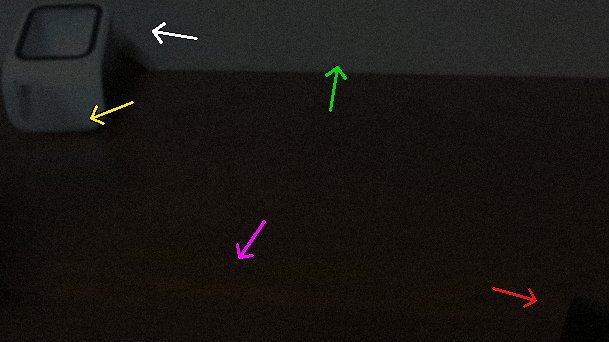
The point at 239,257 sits 35.5 centimeters from the camera.
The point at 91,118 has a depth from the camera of 47.5 centimeters.
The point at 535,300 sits 33.0 centimeters from the camera.
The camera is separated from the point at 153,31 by 58.4 centimeters.
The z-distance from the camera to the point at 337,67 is 60.1 centimeters.
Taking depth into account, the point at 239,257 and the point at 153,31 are 33.1 centimeters apart.
